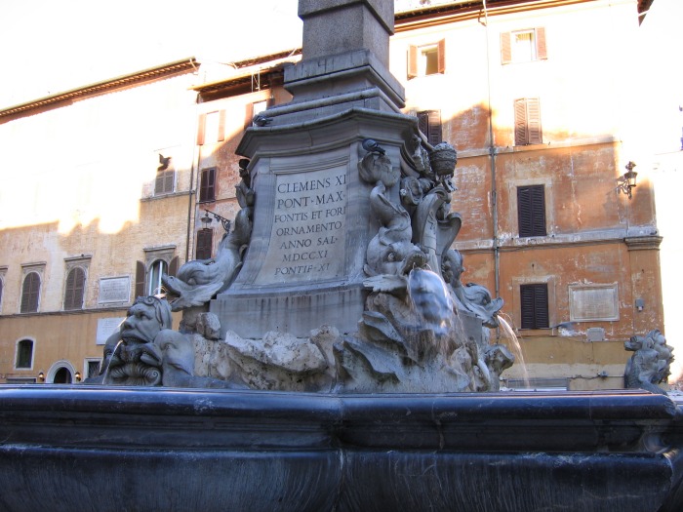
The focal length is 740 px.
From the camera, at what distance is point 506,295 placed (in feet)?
68.7

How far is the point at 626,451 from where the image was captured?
229 cm

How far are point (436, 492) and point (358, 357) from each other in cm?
182

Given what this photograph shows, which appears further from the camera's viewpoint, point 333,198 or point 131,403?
point 333,198

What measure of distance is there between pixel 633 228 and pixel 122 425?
19.8 metres

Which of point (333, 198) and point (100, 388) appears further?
point (333, 198)

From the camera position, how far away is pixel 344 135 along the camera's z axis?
17.6ft

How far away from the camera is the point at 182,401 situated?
2412 millimetres

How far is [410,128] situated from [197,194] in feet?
70.3

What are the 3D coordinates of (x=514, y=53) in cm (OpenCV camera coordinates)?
(530, -621, 2267)

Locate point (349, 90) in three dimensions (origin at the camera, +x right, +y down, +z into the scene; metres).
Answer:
(0.06, -1.29, 5.75)

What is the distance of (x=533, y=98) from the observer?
21984 millimetres

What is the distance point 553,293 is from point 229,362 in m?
17.0

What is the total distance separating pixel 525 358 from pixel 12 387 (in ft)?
60.5

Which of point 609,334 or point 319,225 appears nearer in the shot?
point 319,225

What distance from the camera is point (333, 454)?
8.79 feet

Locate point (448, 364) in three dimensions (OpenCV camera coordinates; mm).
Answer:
(672, 682, 4660)

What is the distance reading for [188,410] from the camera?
7.88ft

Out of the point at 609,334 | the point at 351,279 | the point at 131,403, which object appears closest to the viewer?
the point at 131,403

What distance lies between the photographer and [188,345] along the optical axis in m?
4.96

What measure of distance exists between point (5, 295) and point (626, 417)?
3078 centimetres

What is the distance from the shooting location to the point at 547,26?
22297 mm

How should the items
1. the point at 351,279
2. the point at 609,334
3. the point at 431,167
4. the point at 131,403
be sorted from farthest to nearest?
1. the point at 609,334
2. the point at 431,167
3. the point at 351,279
4. the point at 131,403
